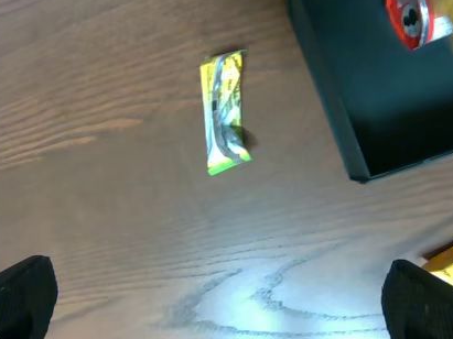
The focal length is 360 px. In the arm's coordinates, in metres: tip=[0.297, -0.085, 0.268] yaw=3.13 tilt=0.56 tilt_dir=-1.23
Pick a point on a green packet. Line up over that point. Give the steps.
Green packet: at (222, 67)
Spot straight below the gripper: (273, 202)
Error right in the picture ≈ -0.049 m
Error up in the picture ≈ 0.132 m
Picture right, in the arm's axes = (cos(yaw), sin(yaw)) = (cos(3.13), sin(3.13)) = (-1.000, 0.012)
Picture up, in the arm's axes = (-sin(yaw), cos(yaw)) = (-0.012, -1.000)
Move = error right × picture right + error up × picture up = -0.049 × (-1.000, 0.012) + 0.132 × (-0.012, -1.000) = (0.047, -0.133) m
New position = tip + move = (0.297, -0.085) + (0.047, -0.133) = (0.344, -0.218) m
Distance to move = √(0.047² + (-0.133)²) = 0.141 m
Lined up before the move (within 0.02 m)? 0.141 ≥ 0.02, so no
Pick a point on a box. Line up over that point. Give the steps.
Box: at (420, 104)
Spot straight below the gripper: (273, 202)
Error right in the picture ≈ 0.138 m
Error up in the picture ≈ 0.096 m
Picture right, in the arm's axes = (cos(yaw), sin(yaw)) = (cos(3.13), sin(3.13)) = (-1.000, 0.012)
Picture up, in the arm's axes = (-sin(yaw), cos(yaw)) = (-0.012, -1.000)
Move = error right × picture right + error up × picture up = 0.138 × (-1.000, 0.012) + 0.096 × (-0.012, -1.000) = (-0.139, -0.094) m
New position = tip + move = (0.297, -0.085) + (-0.139, -0.094) = (0.158, -0.179) m
Distance to move = √((-0.139)² + (-0.094)²) = 0.168 m
Lined up before the move (within 0.02 m)? 0.168 ≥ 0.02, so no
